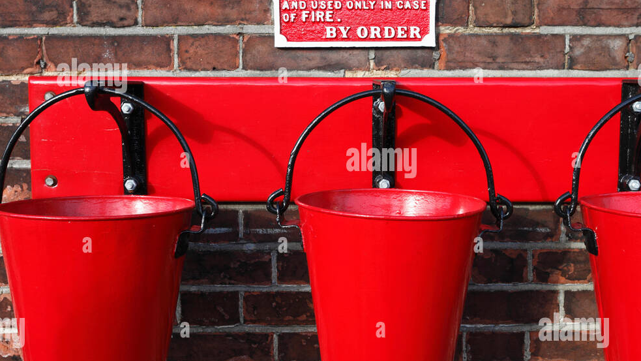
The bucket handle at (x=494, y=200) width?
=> 0.31 metres
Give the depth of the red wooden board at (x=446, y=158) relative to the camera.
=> 1.42 metres
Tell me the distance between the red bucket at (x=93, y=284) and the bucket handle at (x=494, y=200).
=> 0.61 metres
